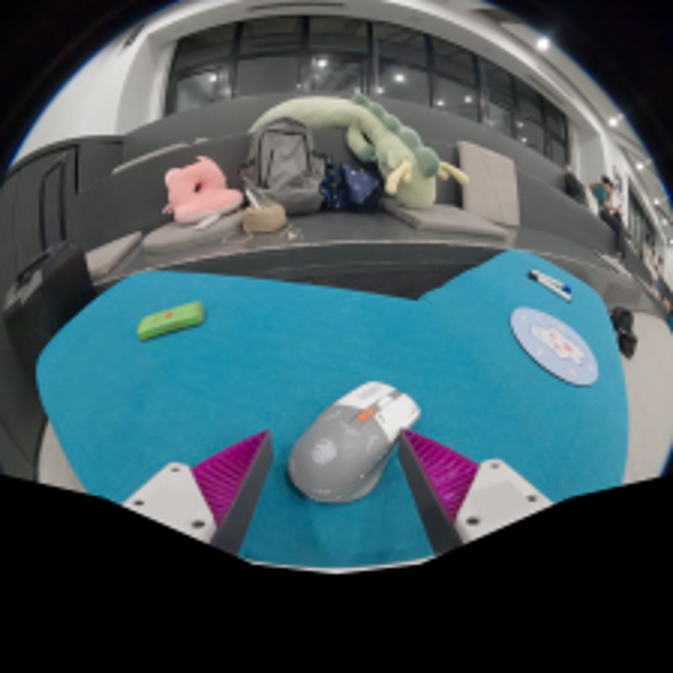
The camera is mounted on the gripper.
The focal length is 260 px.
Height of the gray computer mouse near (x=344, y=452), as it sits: 60 mm
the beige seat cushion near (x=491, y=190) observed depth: 1120 mm
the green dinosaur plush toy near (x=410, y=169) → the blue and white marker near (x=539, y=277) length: 600 mm
